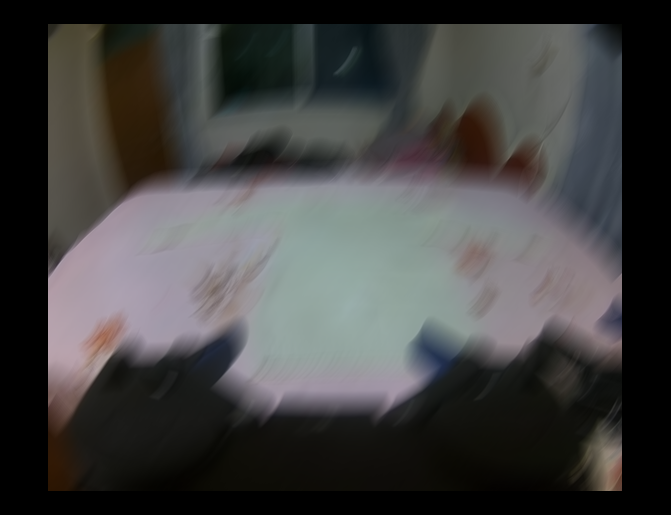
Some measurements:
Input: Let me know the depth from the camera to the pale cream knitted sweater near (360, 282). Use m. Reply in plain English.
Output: From the viewpoint of this photo, the pale cream knitted sweater near (360, 282) is 0.51m away.
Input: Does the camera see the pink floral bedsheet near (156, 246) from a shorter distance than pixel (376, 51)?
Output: yes
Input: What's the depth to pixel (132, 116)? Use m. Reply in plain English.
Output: The picture puts pixel (132, 116) at a depth of 1.76m.
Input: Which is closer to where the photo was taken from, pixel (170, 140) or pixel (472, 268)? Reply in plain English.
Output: Of the two, pixel (170, 140) and pixel (472, 268), the one nearest the camera is pixel (472, 268).
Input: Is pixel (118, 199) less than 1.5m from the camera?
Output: no
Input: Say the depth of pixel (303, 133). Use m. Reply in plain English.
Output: Pixel (303, 133) appears at a camera distance of 2.16m.
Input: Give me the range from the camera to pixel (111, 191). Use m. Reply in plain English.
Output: Pixel (111, 191) appears at a camera distance of 2.19m.
